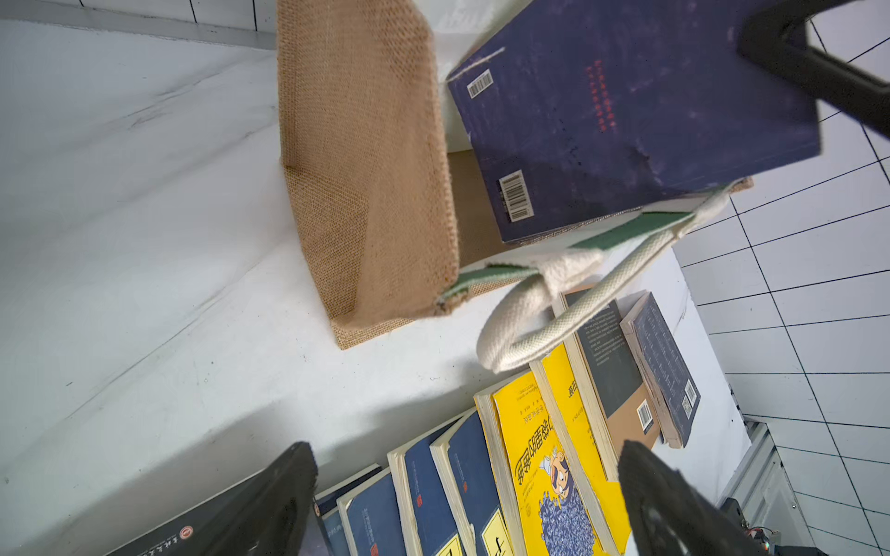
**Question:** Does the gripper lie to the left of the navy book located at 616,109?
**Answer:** Yes.

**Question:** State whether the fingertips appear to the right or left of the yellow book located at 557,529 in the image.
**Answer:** Left.

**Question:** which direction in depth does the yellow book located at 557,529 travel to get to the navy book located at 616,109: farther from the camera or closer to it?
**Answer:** Closer.

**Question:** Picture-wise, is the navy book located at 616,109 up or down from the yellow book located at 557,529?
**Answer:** Up.

